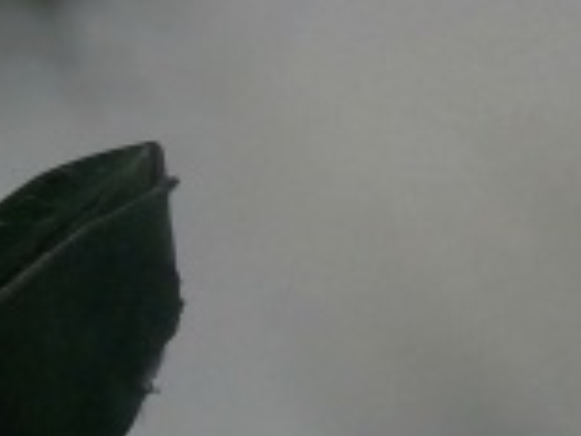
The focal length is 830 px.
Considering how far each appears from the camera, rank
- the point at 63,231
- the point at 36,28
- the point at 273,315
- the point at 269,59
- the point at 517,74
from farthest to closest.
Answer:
the point at 36,28, the point at 269,59, the point at 517,74, the point at 273,315, the point at 63,231

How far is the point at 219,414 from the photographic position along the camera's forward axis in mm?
233

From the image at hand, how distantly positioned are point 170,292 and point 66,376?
0.016 m

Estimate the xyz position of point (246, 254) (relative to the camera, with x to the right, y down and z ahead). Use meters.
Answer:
(-0.012, 0.010, 0.261)

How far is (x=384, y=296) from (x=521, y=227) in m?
0.044

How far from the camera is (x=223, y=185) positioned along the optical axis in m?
0.279

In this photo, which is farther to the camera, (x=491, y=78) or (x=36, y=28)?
(x=36, y=28)

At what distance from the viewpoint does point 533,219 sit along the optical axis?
0.237m

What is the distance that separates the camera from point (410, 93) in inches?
11.04

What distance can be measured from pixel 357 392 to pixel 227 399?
0.035 m

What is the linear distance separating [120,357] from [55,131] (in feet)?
0.810

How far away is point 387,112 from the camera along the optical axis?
278 millimetres

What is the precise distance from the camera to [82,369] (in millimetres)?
78

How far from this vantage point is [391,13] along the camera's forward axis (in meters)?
0.306

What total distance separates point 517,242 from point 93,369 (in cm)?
17.5

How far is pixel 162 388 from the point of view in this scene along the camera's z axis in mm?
243

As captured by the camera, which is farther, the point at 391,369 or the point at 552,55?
the point at 552,55

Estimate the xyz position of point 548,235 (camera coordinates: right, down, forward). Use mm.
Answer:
(74, 6, 233)

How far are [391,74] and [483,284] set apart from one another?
9.2cm

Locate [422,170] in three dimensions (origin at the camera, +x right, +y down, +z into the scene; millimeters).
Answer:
(41, -15, 260)

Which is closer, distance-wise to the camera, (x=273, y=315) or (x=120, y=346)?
(x=120, y=346)

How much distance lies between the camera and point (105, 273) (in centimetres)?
8.0

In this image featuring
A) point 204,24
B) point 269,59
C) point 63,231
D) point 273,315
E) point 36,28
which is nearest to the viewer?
point 63,231
